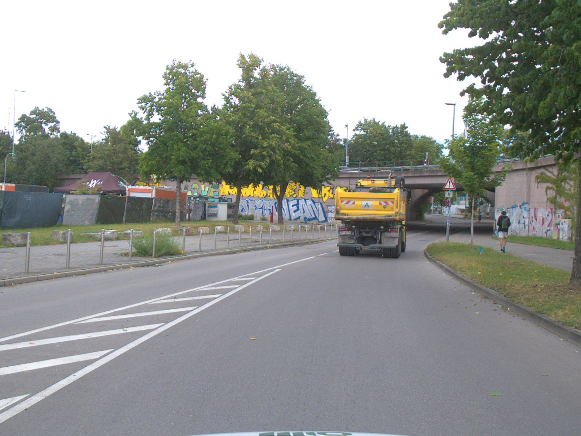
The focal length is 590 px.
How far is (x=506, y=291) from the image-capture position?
11.7 meters

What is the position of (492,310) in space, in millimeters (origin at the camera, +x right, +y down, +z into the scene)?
(3556, 1543, 10420)

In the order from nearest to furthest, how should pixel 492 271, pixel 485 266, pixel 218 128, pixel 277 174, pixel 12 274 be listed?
pixel 12 274, pixel 492 271, pixel 485 266, pixel 218 128, pixel 277 174

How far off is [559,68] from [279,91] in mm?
40088

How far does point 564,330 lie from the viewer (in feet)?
26.9

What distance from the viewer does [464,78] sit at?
12330 millimetres

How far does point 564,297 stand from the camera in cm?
1001

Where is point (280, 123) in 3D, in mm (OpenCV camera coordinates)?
(-815, -6892, 44845)

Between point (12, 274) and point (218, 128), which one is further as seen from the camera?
point (218, 128)

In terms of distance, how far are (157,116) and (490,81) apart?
2717 centimetres

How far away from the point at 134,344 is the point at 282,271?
9895 millimetres

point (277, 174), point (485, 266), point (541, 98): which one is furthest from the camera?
point (277, 174)

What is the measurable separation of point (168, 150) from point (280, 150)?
915 cm

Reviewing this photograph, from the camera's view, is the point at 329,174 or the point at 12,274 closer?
the point at 12,274

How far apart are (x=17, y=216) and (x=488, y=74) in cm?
2439

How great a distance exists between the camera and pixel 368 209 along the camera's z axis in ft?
75.8

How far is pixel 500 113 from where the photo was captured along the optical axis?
11.8 meters

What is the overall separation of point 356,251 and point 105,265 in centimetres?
1199

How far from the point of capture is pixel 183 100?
3611 centimetres

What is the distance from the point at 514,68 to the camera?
1178 cm

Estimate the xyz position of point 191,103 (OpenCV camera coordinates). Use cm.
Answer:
(-600, -662, 3528)

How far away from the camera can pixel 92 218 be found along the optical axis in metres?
35.2

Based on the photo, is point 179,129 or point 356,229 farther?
point 179,129
